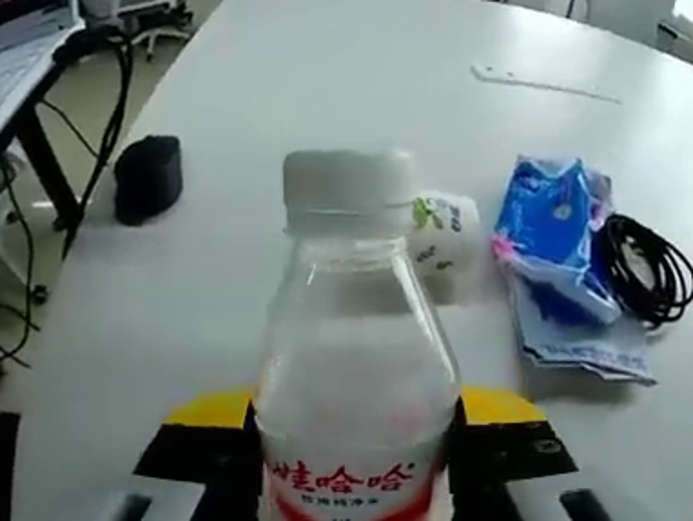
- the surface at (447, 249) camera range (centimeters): 21.5
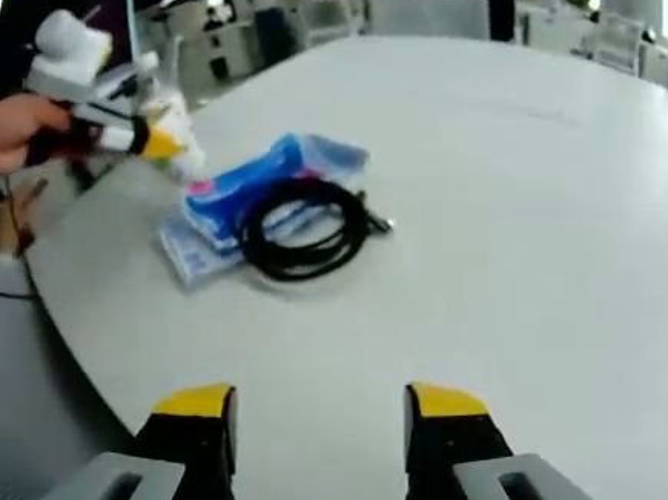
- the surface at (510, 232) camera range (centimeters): 24.2
